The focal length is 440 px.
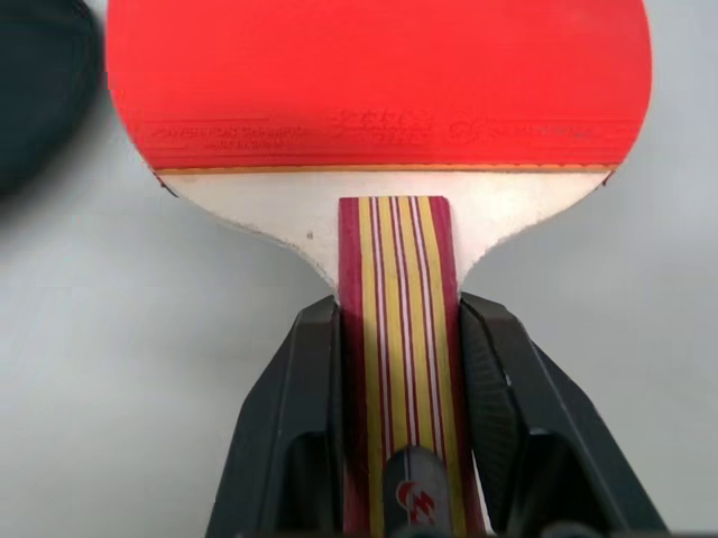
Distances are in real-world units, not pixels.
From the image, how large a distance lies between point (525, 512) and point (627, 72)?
105 mm

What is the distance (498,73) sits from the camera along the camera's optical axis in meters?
0.104

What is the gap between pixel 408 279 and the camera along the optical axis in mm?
86

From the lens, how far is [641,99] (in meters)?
0.109

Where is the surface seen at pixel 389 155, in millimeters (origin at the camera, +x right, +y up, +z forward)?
(8, 26, 101)

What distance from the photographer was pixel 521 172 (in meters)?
0.105

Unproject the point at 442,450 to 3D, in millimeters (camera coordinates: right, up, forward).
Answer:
(15, -31, 75)

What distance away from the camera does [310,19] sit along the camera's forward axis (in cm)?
10.0

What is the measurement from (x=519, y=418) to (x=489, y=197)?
57 millimetres

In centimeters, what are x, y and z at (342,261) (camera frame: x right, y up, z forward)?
(-0.2, 0.1, 9.0)

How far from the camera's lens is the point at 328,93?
0.100m

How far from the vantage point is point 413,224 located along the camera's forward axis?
9.3cm

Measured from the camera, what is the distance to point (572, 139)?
10.6 cm

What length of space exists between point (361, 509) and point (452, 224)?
6.1cm

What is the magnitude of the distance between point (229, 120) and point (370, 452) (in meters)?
0.075

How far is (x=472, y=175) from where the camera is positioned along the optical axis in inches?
4.07

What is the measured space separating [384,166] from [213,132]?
3.9 cm

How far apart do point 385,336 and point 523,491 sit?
0.032 metres
